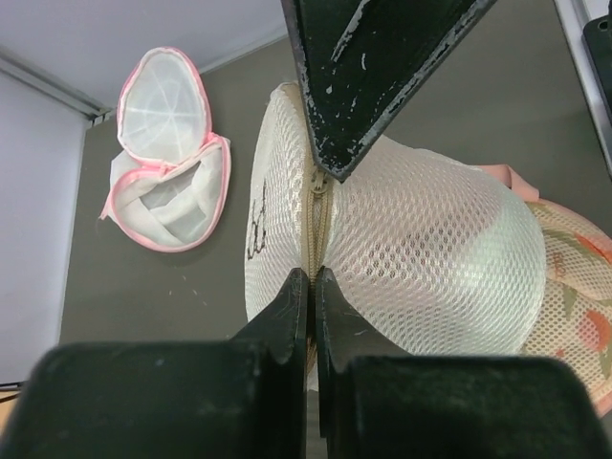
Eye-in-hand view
Range to pixel (x=69, y=207)? Answer in a sentence. Measured from the camera, pixel (x=69, y=207) is 64.2 cm away.
Range to pixel (x=351, y=232)? Answer in a sentence. Measured from the camera, pixel (x=351, y=232) is 15.3 cm away.
Range to pixel (x=498, y=316)? Answer in a sentence. Measured from the camera, pixel (x=498, y=316) is 19.6 cm away.
Range to pixel (x=55, y=253)? Answer in a sentence. Measured from the camera, pixel (x=55, y=253) is 60.8 cm away.
Range to pixel (x=192, y=193)? Answer in a sentence. Measured from the camera, pixel (x=192, y=193) is 46.3 cm away.
Range to pixel (x=109, y=108)? Answer in a sentence. Measured from the camera, pixel (x=109, y=108) is 72.1 cm away.
